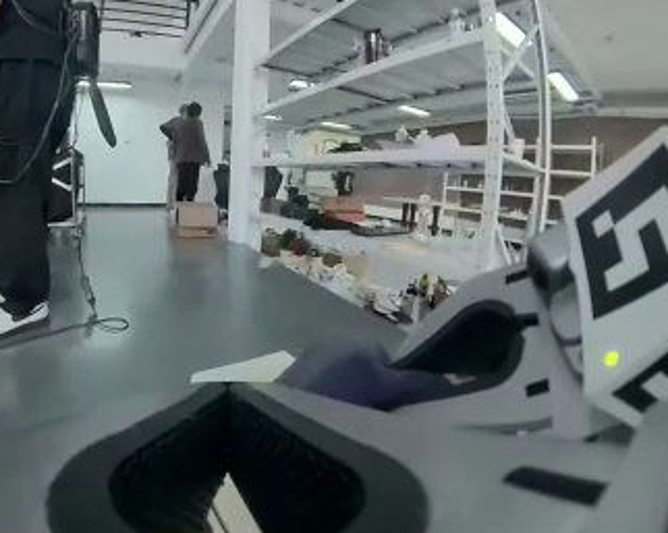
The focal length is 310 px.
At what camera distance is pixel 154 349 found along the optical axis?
92.5cm

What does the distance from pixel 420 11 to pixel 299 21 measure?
1.990 m

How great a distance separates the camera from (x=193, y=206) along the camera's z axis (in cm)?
261.9

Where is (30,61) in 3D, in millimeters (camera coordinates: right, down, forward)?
(-856, -618, 511)

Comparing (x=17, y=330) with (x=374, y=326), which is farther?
(x=374, y=326)

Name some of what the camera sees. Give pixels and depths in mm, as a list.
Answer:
- cloth (359, 374): 216 mm

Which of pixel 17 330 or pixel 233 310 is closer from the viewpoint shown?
pixel 17 330

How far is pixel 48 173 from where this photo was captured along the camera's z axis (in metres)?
0.733

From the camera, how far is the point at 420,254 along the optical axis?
4.564ft

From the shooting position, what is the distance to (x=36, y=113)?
1.938 feet

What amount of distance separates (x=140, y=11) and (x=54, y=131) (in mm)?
4510

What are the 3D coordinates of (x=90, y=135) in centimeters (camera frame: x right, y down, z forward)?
(-384.0, -213.2, 374.9)

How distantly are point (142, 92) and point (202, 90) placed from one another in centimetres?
110.6

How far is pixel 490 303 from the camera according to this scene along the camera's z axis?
0.621 feet

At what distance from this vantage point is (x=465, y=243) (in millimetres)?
1559

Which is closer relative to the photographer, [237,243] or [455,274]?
[455,274]

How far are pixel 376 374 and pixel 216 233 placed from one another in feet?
9.874

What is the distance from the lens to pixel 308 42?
1.811 meters
